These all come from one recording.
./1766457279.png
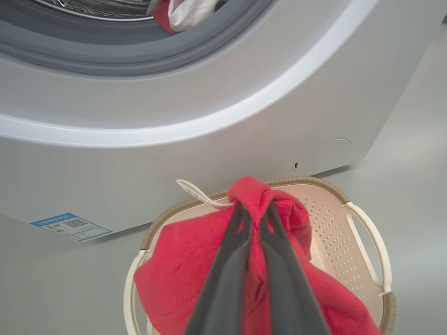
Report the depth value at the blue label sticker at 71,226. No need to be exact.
37 cm
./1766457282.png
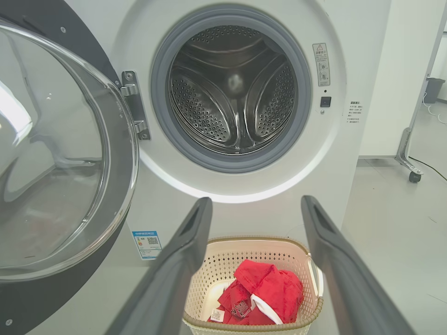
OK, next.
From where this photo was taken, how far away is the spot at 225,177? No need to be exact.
53 cm
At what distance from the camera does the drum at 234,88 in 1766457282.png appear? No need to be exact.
53 cm
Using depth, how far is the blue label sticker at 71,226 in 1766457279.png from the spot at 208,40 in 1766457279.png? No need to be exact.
34 cm
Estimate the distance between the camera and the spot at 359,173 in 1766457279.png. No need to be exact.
46 cm
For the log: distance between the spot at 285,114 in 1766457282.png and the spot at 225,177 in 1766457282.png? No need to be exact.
19 cm
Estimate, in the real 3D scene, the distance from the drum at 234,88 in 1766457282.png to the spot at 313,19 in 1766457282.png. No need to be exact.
21 cm
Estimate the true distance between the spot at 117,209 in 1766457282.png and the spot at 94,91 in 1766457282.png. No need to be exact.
16 cm
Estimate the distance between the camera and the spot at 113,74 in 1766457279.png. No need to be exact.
20 cm
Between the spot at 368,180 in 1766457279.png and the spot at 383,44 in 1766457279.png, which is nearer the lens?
the spot at 383,44 in 1766457279.png
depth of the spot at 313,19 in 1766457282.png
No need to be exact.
38 cm
